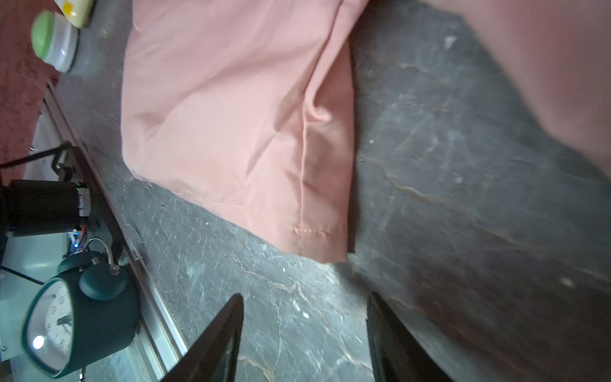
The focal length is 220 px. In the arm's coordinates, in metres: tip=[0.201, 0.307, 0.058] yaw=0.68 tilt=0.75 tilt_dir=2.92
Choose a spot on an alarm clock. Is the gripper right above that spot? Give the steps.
Alarm clock: pixel (75, 324)
Spot straight below the gripper: (335, 278)
Error right in the image ≈ -0.218 m
Error up in the image ≈ -0.054 m
Image right, in the arm's axes = (cos(yaw), sin(yaw)) = (cos(0.68), sin(0.68)) = (0.778, 0.629)
Image up, in the arm's axes = (-sin(yaw), cos(yaw)) = (-0.629, 0.778)
Move = error right × image right + error up × image up = -0.218 × (0.778, 0.629) + (-0.054) × (-0.629, 0.778) = (-0.136, -0.179) m
Goal = tip + move = (0.201, 0.307) + (-0.136, -0.179) = (0.065, 0.128) m
Length of the move = √((-0.136)² + (-0.179)²) = 0.225 m
Lined up (within 0.02 m)? 0.225 ≥ 0.02, so no
